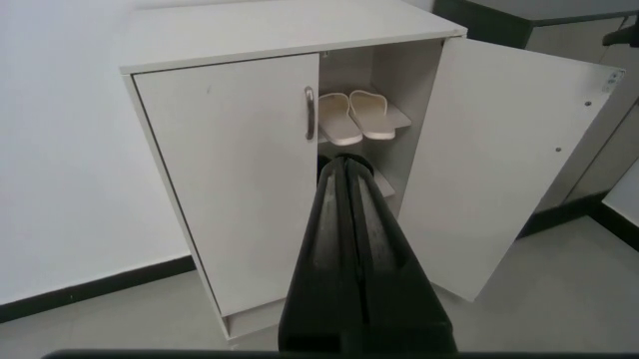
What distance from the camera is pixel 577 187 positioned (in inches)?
44.67

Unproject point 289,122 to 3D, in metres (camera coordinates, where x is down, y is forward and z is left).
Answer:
(-0.096, 0.508, 0.046)

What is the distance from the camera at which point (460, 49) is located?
1.745 ft

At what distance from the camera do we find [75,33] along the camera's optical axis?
22.62 inches

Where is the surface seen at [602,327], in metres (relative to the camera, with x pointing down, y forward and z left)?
(0.456, 1.029, -0.900)

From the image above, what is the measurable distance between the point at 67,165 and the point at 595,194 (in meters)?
1.716

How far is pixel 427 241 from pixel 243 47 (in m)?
0.637

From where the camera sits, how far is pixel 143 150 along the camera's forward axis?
0.749m

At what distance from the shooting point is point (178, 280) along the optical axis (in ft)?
3.396

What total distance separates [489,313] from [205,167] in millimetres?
980

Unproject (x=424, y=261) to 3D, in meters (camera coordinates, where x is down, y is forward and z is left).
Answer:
(0.207, 0.864, -0.281)

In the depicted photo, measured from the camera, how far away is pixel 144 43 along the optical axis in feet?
1.419

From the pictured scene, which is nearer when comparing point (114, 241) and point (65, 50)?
point (65, 50)

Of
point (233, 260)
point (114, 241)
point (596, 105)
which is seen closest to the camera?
point (596, 105)

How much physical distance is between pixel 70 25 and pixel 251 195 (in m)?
0.433

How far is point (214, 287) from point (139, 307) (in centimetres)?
43.6

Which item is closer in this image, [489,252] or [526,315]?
[489,252]

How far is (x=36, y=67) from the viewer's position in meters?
0.587

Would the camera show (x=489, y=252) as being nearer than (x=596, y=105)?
No

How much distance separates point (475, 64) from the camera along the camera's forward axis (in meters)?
0.533

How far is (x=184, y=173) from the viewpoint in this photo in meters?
0.492

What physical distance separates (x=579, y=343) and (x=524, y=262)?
0.890 feet

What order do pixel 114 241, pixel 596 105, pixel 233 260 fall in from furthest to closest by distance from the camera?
pixel 114 241 → pixel 233 260 → pixel 596 105
